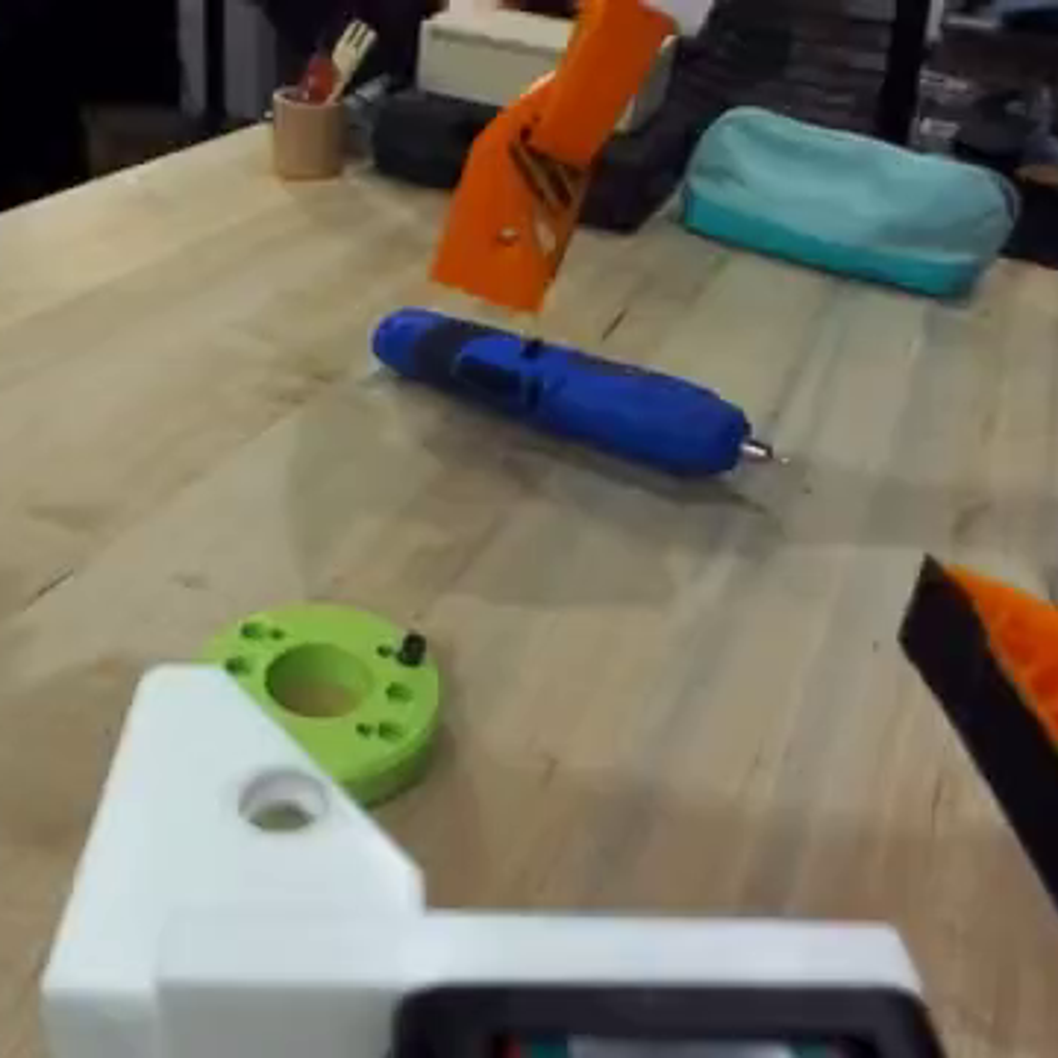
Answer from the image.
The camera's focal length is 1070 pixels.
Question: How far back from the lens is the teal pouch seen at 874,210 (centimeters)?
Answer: Approximately 77.5 cm.

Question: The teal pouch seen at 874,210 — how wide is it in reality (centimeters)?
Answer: Maybe 9.7 cm.

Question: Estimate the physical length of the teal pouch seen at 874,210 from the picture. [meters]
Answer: Maybe 0.229 m.

